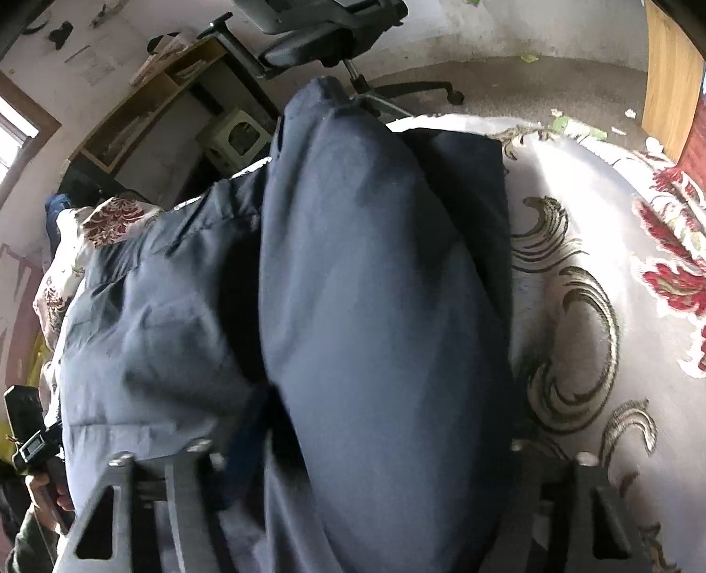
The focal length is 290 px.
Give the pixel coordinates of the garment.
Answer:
(382, 268)

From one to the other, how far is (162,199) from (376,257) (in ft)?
4.72

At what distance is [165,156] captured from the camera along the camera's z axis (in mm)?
1114

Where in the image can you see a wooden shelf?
(137, 108)

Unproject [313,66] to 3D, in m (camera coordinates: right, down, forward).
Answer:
(-0.212, -1.203, 1.221)

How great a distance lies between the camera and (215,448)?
0.209 feet

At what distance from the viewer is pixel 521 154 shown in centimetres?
14.4

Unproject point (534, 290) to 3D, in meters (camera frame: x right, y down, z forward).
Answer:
(0.079, 0.000, 0.108)

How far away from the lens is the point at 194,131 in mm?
1276

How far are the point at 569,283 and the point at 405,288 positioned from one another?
0.302 feet

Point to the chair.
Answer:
(320,37)

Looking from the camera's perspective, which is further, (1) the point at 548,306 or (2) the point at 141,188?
(2) the point at 141,188

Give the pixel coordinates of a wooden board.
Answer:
(669, 70)

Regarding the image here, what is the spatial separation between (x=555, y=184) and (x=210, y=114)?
187.6 cm

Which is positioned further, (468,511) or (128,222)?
(128,222)

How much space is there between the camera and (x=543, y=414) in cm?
8.5

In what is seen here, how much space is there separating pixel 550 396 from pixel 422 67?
1.65 metres

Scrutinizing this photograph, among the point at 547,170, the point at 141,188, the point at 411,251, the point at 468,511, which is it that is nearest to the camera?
the point at 468,511

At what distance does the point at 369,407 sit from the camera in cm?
5.8

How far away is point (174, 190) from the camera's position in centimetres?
117.1

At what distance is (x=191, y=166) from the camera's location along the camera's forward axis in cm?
126.5
